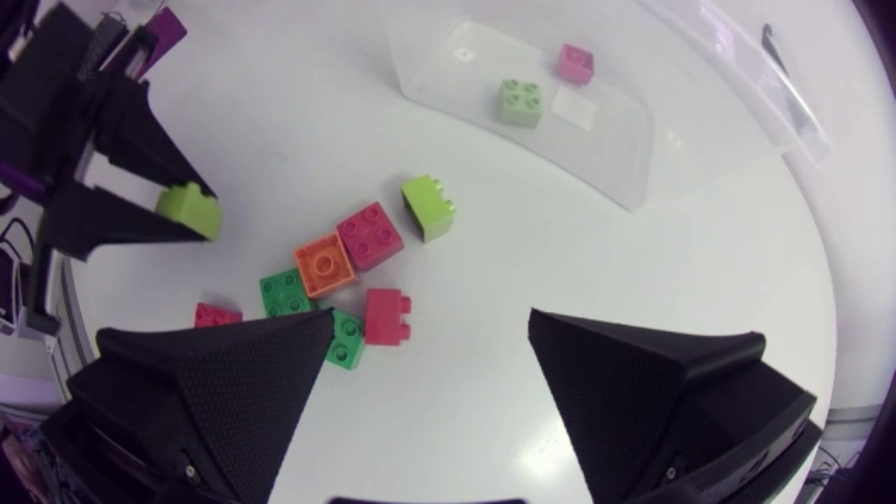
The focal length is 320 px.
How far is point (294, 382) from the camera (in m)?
0.075
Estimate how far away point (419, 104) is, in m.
0.245
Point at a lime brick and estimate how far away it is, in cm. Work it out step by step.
Pixel: (429, 206)
Endpoints: (412, 214), (446, 197)
Span in pixels = sqrt((446 - 412)^2 + (214 - 197)^2) = 38 px
Actual span: about 2.2 cm
Distance = focal length * actual span / span in pixels = 320 * 2.2 / 38 = 18.5 cm
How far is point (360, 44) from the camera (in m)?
0.267
